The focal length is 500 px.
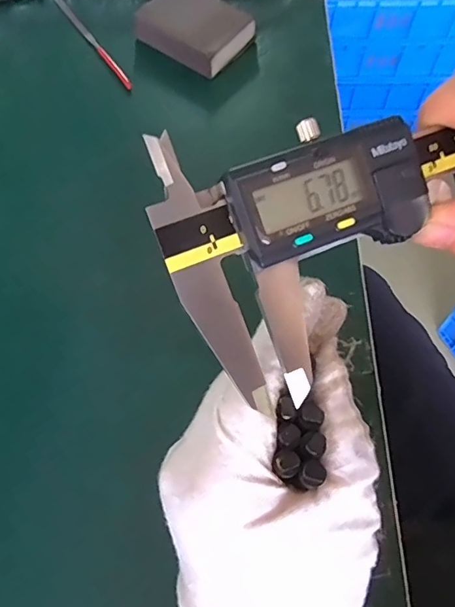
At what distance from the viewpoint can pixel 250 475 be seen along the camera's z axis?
0.144m

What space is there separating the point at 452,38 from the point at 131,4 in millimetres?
883

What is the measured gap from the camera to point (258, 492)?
0.471ft

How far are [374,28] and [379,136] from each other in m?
1.157

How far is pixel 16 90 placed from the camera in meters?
0.536

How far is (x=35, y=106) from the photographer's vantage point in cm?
54.7

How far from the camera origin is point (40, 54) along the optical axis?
1.742ft

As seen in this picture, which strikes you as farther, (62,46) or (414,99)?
(414,99)

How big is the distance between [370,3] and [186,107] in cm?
82.9

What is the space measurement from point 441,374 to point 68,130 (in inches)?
19.28

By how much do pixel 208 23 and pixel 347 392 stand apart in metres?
0.412

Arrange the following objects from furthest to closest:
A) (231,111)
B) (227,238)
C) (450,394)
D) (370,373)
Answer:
(450,394)
(231,111)
(370,373)
(227,238)

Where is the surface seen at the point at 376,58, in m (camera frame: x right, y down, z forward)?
(0.349, -0.573, 1.176)

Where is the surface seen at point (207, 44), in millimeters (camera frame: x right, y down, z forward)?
(-18, -231, 449)

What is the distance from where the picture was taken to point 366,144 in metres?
0.145

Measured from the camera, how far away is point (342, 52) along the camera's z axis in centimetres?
115.8

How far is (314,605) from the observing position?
15.2 centimetres

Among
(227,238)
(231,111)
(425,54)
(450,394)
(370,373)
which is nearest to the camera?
(227,238)

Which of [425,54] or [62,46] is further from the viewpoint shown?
[425,54]

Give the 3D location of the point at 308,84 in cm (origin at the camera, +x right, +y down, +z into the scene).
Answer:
(7.5, -20.1, 46.0)

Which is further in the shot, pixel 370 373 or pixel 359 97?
pixel 359 97

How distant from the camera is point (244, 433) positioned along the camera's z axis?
14.8 centimetres

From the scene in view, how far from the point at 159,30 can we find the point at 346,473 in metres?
0.441
